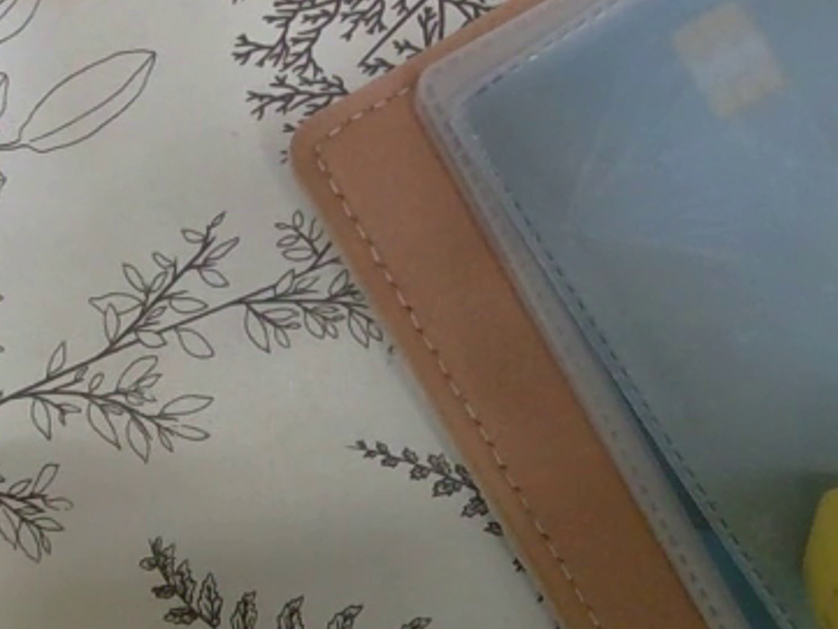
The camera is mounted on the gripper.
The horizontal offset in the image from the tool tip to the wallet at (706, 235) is 3.8 cm right.
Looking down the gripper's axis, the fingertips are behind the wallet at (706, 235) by 1.8 cm.
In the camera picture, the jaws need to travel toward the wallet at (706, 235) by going up.
